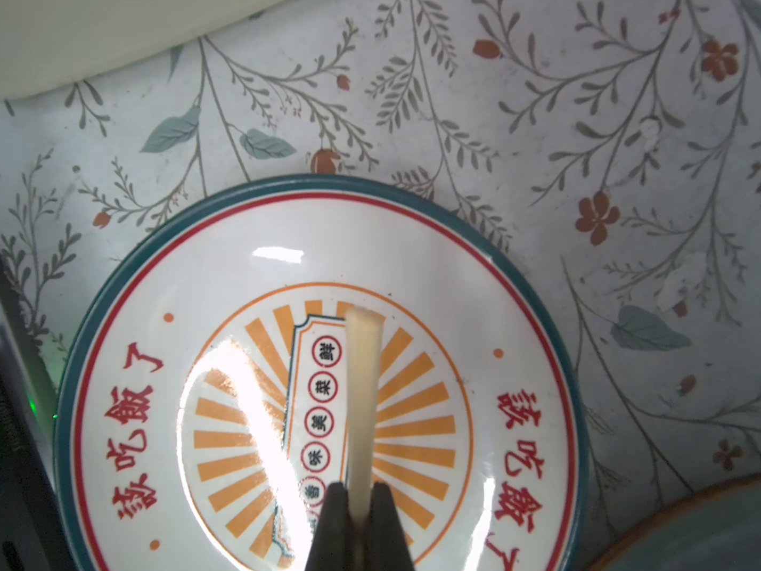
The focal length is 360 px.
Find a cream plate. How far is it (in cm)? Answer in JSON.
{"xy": [201, 441], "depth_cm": 15.3}
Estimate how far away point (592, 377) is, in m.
0.152
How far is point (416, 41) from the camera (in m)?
0.150
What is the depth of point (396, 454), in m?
0.151
